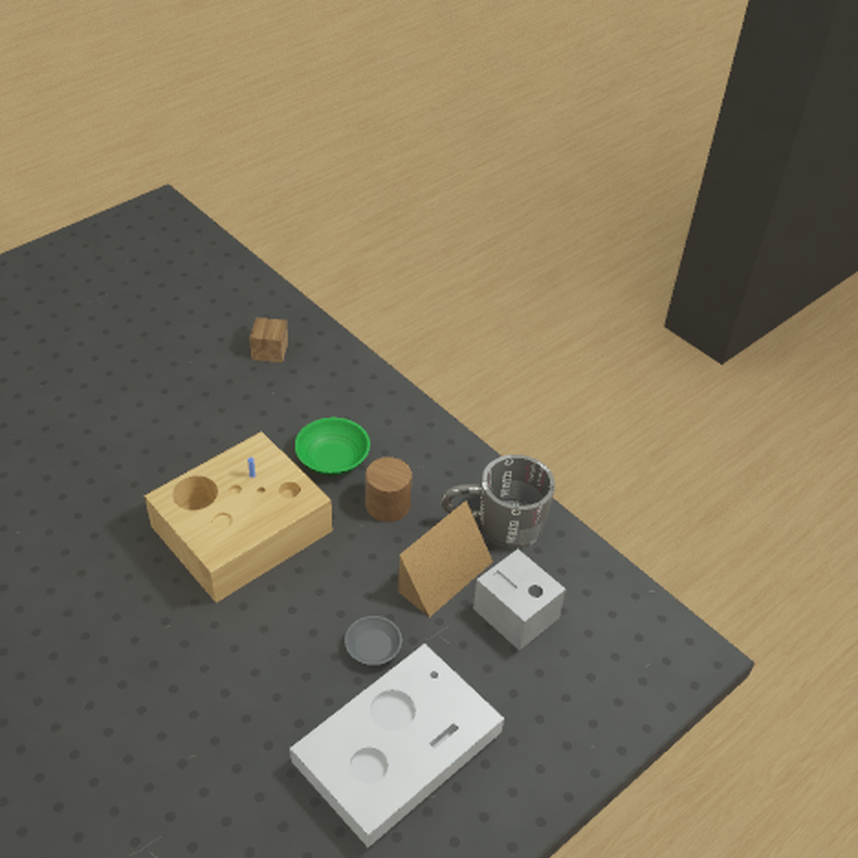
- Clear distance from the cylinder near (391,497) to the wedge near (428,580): 61 millimetres
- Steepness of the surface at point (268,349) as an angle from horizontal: 89 deg
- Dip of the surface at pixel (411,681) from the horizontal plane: 0 deg
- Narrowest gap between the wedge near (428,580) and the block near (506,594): 23 millimetres
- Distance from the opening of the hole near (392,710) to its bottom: 8 millimetres
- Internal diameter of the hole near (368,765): 33 millimetres
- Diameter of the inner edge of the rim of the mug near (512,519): 63 millimetres
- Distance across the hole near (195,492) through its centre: 45 millimetres
